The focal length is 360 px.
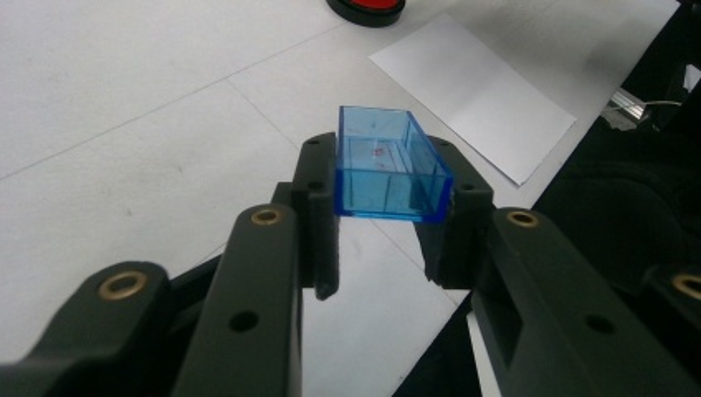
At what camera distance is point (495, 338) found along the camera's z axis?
0.074 metres

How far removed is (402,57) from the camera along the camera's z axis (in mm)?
285

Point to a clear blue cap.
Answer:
(389, 166)

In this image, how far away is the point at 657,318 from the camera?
61 millimetres

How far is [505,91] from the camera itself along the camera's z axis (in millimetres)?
294

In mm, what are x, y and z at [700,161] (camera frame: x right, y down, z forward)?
(322, -35, 329)

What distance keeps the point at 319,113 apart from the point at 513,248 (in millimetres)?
186

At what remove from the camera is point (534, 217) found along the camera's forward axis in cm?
8.1

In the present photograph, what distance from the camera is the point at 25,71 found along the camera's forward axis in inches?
7.85

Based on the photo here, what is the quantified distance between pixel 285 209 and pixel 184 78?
0.610 ft

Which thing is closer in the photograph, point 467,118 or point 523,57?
point 467,118

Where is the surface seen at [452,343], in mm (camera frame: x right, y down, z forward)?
(54, 77, 190)

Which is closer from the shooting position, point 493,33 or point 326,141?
point 326,141

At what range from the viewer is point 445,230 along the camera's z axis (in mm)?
89

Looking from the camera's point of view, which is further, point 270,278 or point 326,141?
point 326,141

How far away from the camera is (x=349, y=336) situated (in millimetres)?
172

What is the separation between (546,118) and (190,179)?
0.269 meters

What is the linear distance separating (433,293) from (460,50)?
0.217 m
